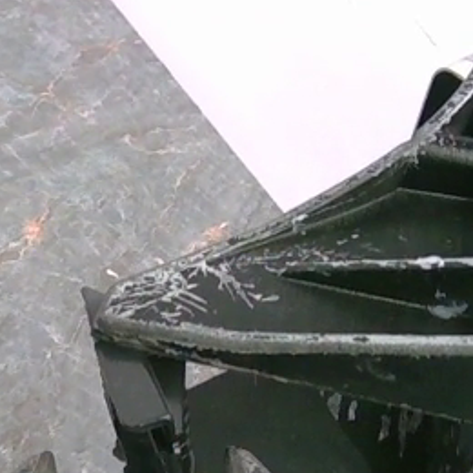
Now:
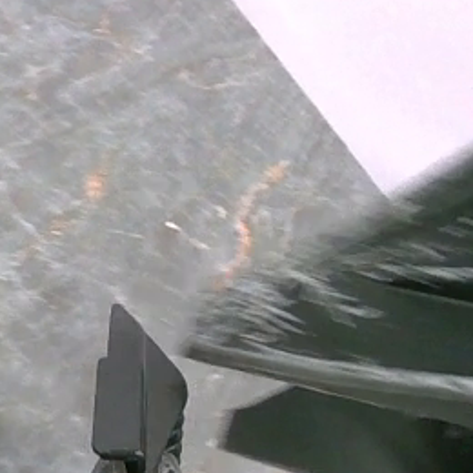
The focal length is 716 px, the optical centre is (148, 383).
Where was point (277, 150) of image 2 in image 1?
[217, 212]
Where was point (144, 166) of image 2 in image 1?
[84, 216]
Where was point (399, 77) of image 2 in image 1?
[332, 150]
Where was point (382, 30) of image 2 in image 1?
[315, 107]
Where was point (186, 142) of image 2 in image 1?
[127, 198]
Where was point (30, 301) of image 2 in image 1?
out of view
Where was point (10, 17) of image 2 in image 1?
out of view
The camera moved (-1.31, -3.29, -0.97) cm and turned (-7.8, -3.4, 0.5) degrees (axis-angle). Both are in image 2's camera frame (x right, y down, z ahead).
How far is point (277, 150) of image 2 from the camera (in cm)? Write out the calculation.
Same point in image 1: (217, 212)
Lens distortion: small
Without the rotation = (217, 212) rotated by (7.8, 3.4, -0.5) degrees = (262, 102)
Shift in y = 102 − 150 = -48 px
Pixels from centre = 102 − 383 = -281 px
Depth = (focal length × move down − pixels from centre × move ahead) ÷ shift = (716 × (-3.29) − (-281) × (-0.97)) ÷ (-48) = (-2355.64 − 272.57) ÷ (-48) = -2628.21 ÷ (-48) = 54.8 cm
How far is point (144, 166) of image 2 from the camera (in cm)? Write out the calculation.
Same point in image 1: (84, 216)
Lens distortion: small
Without the rotation = (84, 216) rotated by (7.8, 3.4, -0.5) degrees = (123, 110)
Shift in y = 110 − 166 = -56 px
Pixels from centre = 110 − 383 = -273 px
Depth = (focal length × move down − pixels from centre × move ahead) ÷ shift = (716 × (-3.29) − (-273) × (-0.97)) ÷ (-56) = (-2355.64 − 264.81) ÷ (-56) = -2620.45 ÷ (-56) = 46.8 cm
